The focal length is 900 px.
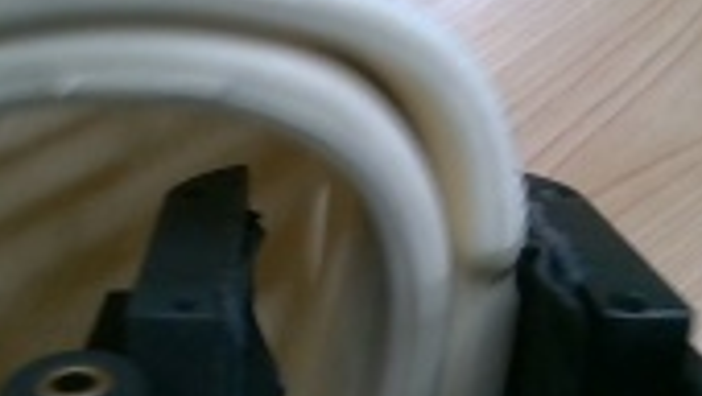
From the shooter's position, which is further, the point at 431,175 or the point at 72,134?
the point at 72,134

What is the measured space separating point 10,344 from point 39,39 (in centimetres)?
9.1

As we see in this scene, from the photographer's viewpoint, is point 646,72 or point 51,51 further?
point 646,72

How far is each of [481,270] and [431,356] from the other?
1.0cm

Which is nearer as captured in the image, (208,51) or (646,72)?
(208,51)

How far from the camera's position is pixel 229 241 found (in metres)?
0.089

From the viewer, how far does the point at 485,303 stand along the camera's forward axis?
0.310ft

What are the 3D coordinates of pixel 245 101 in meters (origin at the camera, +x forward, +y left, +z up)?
(0.082, 0.010, 0.009)

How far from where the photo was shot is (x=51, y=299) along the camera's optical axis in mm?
156

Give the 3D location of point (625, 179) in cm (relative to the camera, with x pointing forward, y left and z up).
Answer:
(19.9, -5.9, 0.4)

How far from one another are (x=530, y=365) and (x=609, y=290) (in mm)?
14

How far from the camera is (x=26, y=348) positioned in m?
0.154

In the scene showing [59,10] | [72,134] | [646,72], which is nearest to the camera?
[59,10]

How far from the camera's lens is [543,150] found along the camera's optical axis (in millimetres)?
194

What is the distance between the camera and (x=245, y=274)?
0.087 meters

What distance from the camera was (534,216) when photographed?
0.099 m

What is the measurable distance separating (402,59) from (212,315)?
0.030 metres

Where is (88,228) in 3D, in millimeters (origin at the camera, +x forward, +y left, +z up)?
(159, 48, -6)

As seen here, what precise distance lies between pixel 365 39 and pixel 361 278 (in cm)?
2.7

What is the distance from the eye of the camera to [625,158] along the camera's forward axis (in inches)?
7.89

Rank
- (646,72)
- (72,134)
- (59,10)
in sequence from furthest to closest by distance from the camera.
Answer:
(646,72)
(72,134)
(59,10)

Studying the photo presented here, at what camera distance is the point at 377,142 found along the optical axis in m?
0.086
